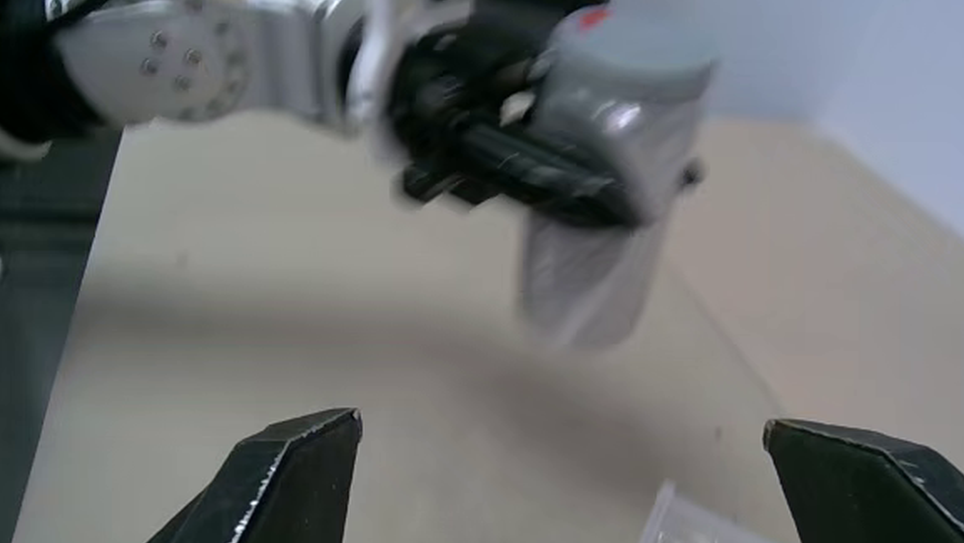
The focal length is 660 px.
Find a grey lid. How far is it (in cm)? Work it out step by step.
Pixel: (625, 54)
Edges: (553, 37), (711, 66)
Span in the image = √((711 − 553)² + (66 − 37)²) = 161 px
Physical span ≈ 5.3 cm
Depth = focal length × physical span / span in the image = 660 × 5.3 / 161 = 21.7 cm
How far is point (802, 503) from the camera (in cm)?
9.3
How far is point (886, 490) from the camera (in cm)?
7.4
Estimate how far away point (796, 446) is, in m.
0.095
